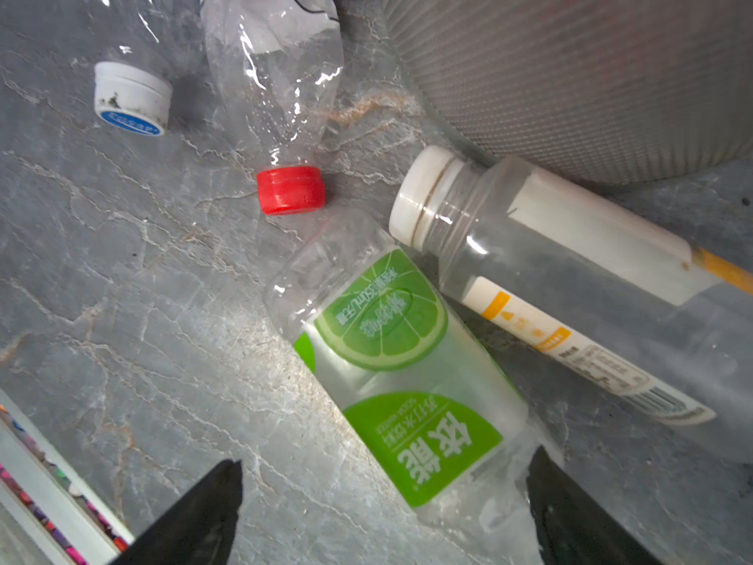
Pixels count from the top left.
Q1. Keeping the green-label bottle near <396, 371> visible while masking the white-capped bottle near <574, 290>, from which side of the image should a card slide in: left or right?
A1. right

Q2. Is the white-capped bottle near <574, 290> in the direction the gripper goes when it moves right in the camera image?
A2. yes

